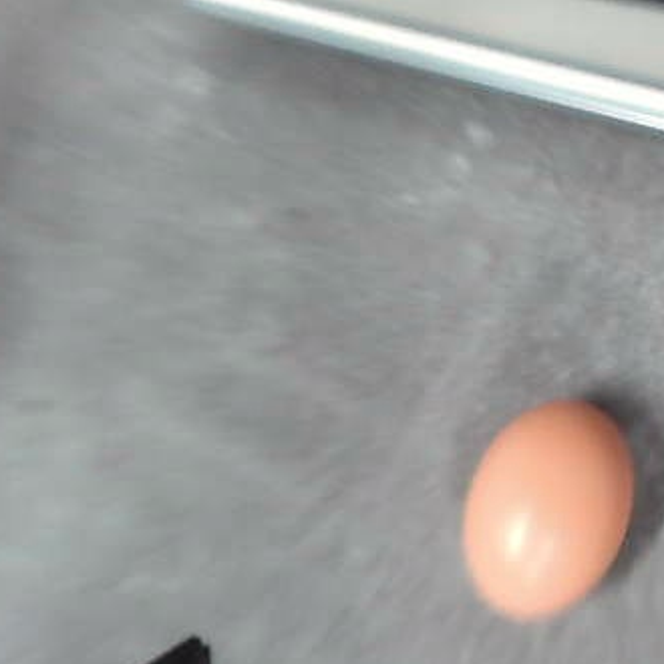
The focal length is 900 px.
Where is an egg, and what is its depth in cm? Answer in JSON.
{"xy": [546, 512], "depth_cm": 23.0}
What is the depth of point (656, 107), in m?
0.256
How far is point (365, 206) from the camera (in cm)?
31.4
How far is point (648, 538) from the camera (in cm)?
25.5
